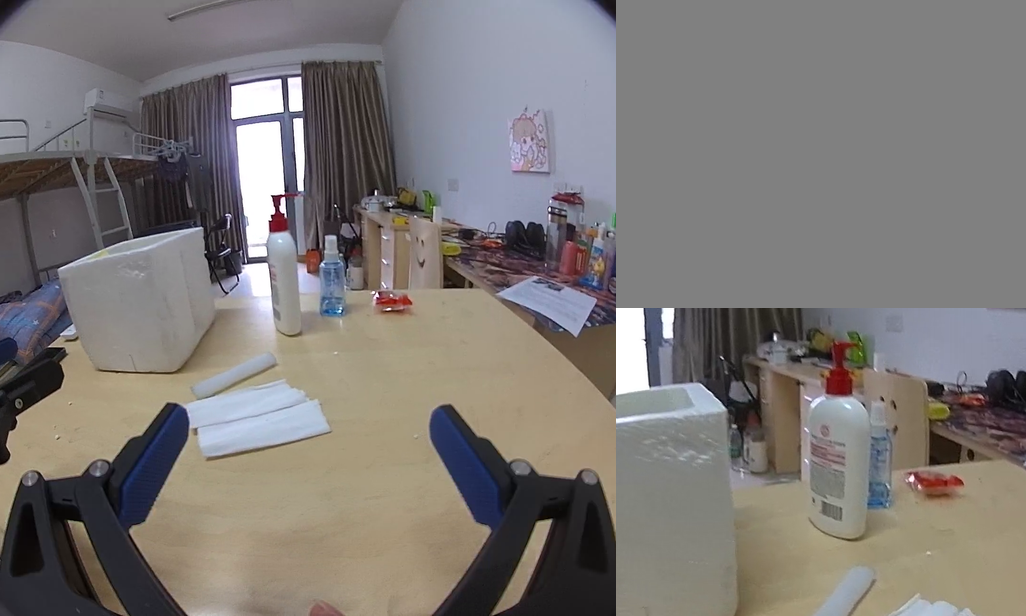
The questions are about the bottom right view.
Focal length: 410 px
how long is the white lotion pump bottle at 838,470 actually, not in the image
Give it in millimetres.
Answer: ~190 mm
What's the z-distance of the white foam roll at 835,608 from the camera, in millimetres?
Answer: ~298 mm
